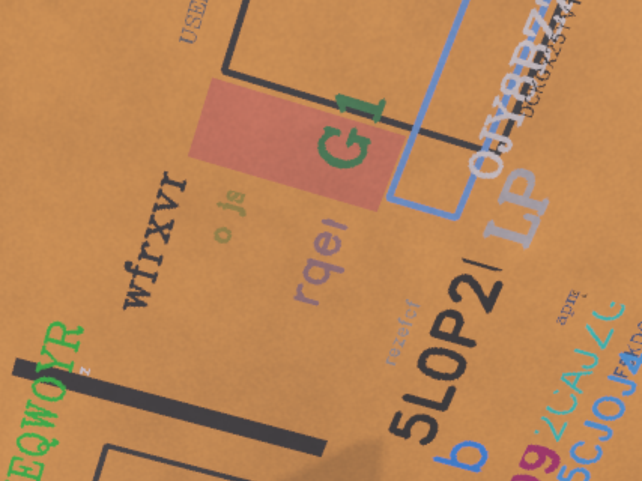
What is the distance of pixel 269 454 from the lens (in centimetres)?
16.4

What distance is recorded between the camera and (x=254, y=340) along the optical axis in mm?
156

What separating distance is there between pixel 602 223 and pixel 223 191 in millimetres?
60

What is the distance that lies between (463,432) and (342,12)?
2.93 inches

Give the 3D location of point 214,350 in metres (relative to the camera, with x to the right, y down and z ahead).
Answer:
(-0.018, 0.018, 0.156)

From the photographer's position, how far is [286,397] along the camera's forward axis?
161 millimetres

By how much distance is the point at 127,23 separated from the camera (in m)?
0.14

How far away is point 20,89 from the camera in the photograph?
5.41 inches

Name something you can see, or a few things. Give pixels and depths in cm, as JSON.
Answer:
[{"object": "box", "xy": [254, 206], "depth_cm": 14.8}]

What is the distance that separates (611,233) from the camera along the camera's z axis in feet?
0.51

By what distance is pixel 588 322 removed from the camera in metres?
0.16

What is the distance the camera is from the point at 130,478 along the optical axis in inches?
6.42

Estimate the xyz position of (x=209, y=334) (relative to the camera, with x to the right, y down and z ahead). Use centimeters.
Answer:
(-1.8, 1.5, 15.5)
